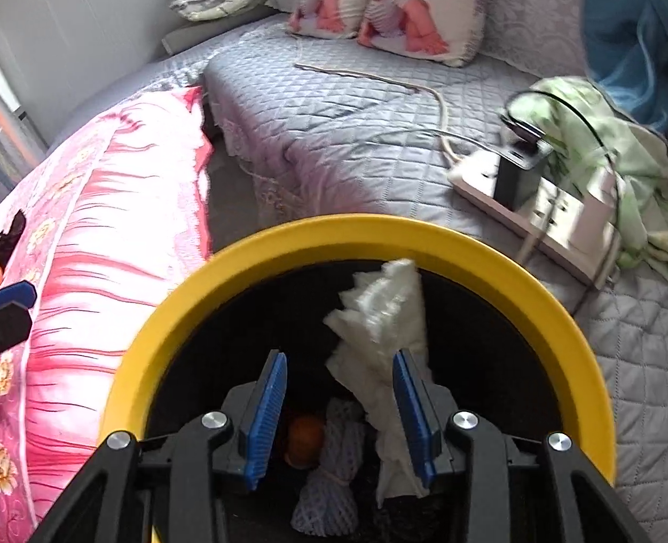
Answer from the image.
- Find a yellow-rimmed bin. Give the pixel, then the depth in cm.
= (571, 333), 12.9 cm
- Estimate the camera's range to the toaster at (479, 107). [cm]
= No toaster in view.
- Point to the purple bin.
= Not in this picture.
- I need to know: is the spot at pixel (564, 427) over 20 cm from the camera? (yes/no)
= No.
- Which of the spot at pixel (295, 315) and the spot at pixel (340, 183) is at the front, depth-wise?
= spot at pixel (295, 315)
